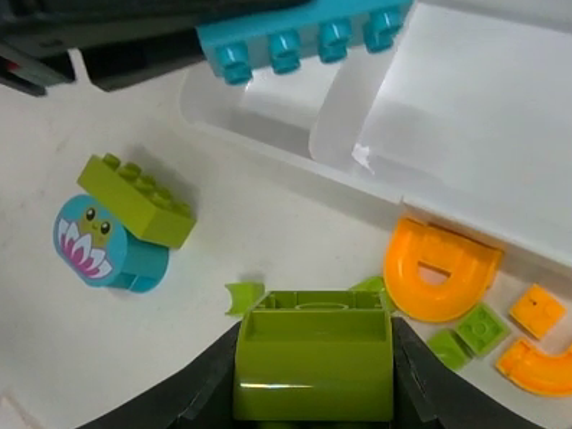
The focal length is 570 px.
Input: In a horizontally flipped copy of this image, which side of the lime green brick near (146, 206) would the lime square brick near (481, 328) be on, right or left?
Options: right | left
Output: left
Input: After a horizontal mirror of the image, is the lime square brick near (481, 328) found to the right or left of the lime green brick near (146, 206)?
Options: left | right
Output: left
